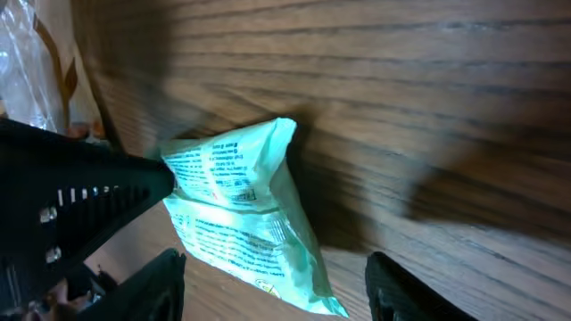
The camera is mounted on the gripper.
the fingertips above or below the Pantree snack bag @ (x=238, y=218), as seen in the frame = Below.
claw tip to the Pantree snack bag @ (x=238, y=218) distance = 4 cm.
